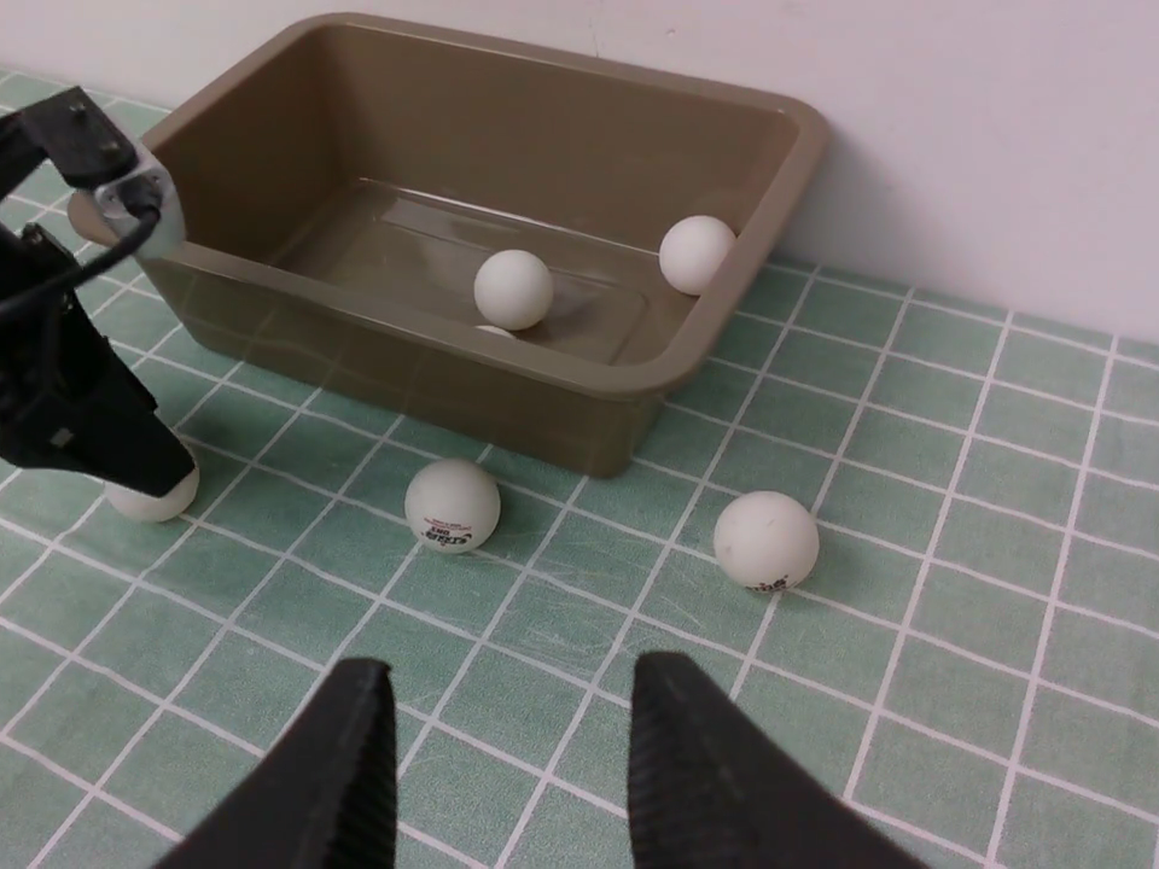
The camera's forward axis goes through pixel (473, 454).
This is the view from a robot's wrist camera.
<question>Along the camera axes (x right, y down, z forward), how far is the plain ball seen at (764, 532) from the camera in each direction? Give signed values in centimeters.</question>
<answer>[11.3, 3.0, 42.4]</answer>
